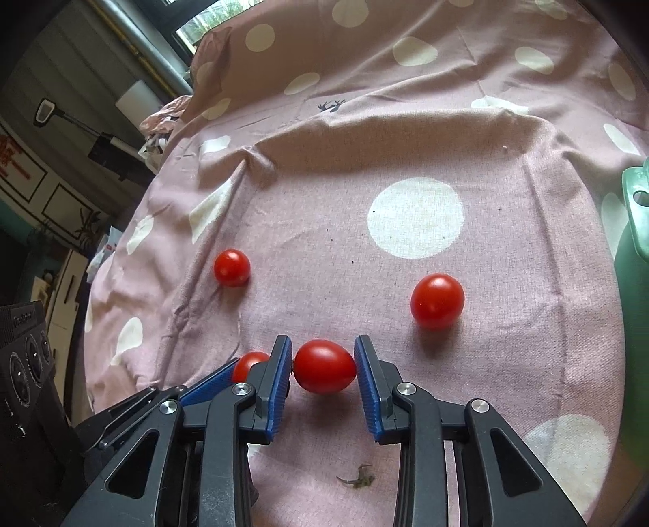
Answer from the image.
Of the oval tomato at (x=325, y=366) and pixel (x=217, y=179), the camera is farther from pixel (x=217, y=179).
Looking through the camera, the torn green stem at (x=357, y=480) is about 9.9 centimeters away.
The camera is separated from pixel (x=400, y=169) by 17.8 centimeters.
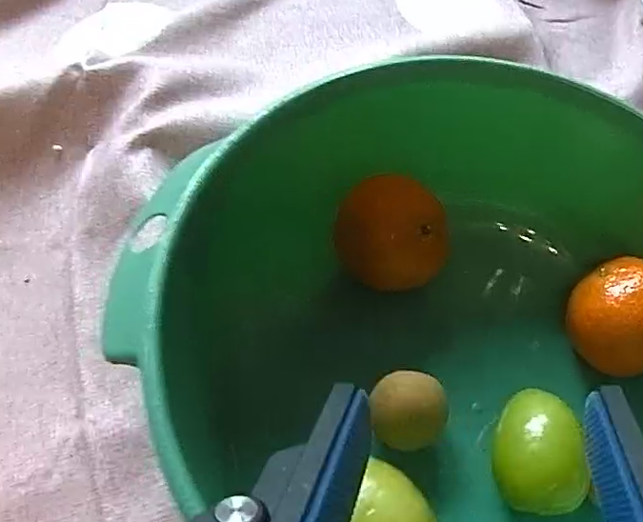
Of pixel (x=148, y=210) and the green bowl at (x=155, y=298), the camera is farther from pixel (x=148, y=210).
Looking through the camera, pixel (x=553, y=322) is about 21.9 centimeters away.
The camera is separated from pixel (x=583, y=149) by 20.3 centimeters.
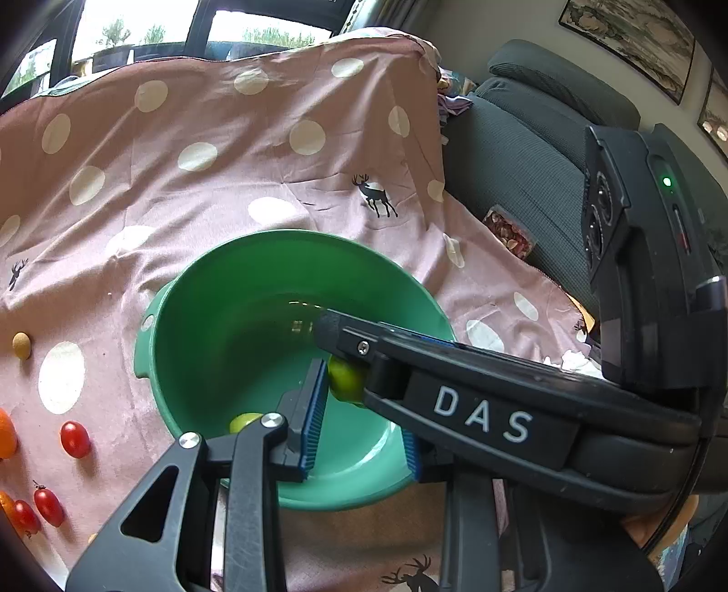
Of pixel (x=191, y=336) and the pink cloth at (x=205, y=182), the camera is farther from the pink cloth at (x=205, y=182).
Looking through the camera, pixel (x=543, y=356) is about 37.5 centimeters away.
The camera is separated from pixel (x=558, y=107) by 54.8 centimeters.
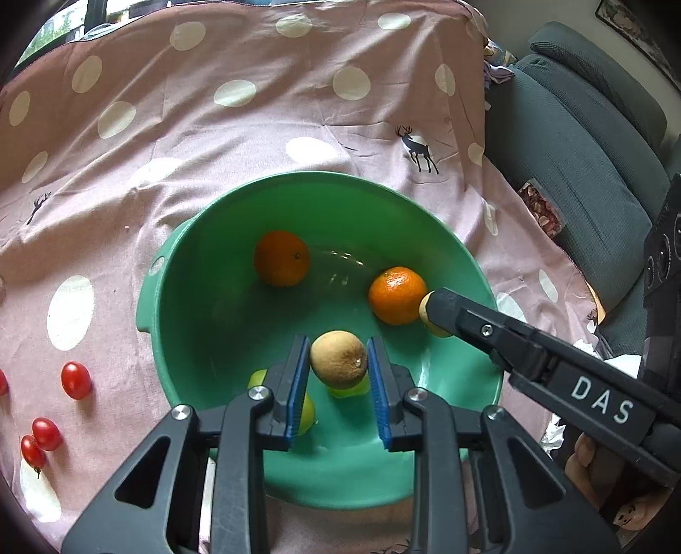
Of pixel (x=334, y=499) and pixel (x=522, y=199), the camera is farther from pixel (x=522, y=199).
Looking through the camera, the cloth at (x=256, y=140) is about 29.4 centimeters away.
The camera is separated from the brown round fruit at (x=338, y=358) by 10.4 centimeters.
